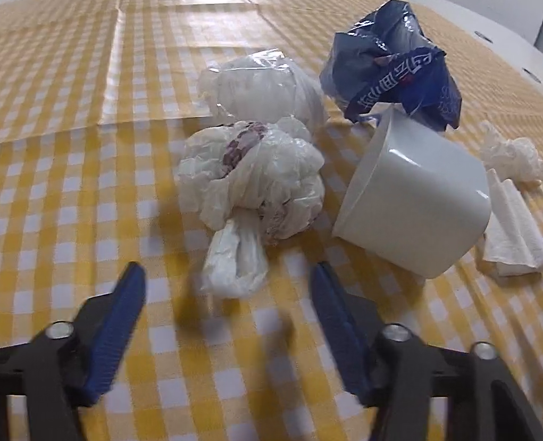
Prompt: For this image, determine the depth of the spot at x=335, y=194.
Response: 18.5cm.

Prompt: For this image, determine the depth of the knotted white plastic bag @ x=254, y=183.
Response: 12.6cm.

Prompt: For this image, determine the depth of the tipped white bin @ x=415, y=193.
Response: 12.3cm.

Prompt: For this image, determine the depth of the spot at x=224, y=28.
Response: 31.9cm.

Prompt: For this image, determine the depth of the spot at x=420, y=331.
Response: 14.1cm.

